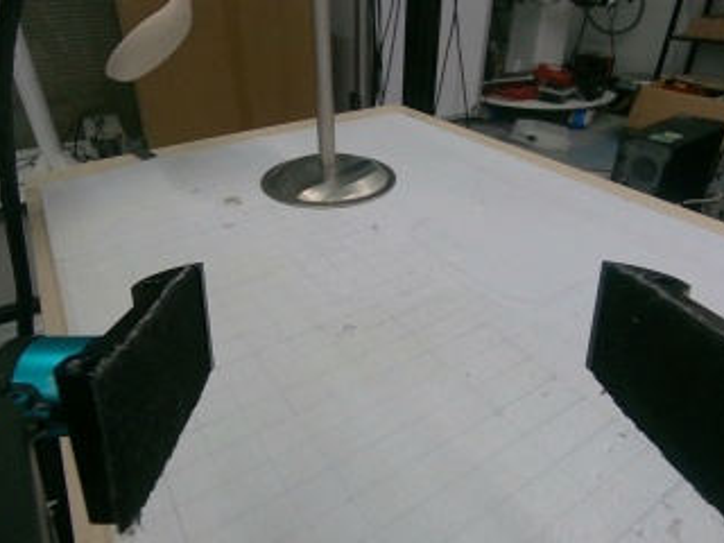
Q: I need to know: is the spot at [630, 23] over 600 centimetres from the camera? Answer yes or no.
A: no
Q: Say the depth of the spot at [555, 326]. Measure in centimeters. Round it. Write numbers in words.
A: thirty-three centimetres
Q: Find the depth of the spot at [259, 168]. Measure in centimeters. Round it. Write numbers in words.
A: fifty-eight centimetres
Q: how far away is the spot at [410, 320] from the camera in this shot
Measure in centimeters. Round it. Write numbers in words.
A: thirty-four centimetres
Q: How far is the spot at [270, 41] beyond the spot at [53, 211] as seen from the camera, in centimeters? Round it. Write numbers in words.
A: one hundred forty-six centimetres
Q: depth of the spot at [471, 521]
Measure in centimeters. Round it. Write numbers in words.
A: twenty-two centimetres
